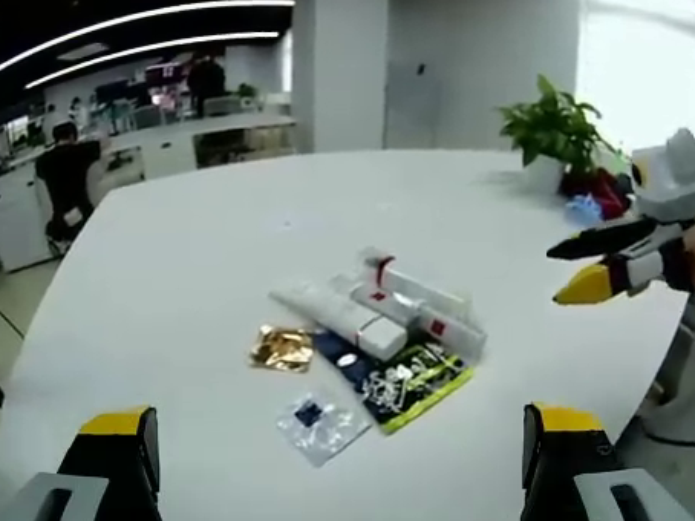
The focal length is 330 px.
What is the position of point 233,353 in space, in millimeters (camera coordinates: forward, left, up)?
(322, 122, -99)

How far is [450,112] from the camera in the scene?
108.73 inches

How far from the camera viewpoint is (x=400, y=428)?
0.254m

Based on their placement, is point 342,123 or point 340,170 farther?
point 342,123

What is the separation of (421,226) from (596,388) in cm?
43.3

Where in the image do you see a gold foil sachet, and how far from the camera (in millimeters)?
(283, 348), 333 millimeters

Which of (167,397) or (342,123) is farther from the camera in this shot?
(342,123)

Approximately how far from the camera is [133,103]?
3815 mm

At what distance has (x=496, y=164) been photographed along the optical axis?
122.7cm

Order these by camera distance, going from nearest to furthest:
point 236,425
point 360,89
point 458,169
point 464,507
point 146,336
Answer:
point 464,507
point 236,425
point 146,336
point 458,169
point 360,89

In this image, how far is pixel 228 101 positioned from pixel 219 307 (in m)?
3.547

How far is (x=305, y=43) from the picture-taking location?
2408mm

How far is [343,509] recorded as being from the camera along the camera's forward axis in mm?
188

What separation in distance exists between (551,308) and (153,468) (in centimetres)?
48.9

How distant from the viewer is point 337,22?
87.51 inches

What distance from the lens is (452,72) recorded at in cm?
257.7

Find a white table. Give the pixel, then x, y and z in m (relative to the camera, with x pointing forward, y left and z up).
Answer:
(195, 264), at (0.473, 0.240, -0.005)

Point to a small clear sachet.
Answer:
(322, 425)

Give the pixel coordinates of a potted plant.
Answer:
(557, 134)

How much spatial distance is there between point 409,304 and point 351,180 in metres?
0.578

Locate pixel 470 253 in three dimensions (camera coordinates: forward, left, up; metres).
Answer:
(0.534, -0.213, 0.013)
